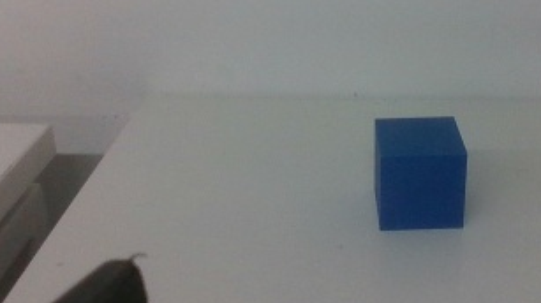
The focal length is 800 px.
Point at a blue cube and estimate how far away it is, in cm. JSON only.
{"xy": [420, 147], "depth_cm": 44.9}
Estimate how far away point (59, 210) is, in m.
0.60
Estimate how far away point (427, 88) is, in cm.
63.4
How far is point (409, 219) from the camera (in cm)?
46.1
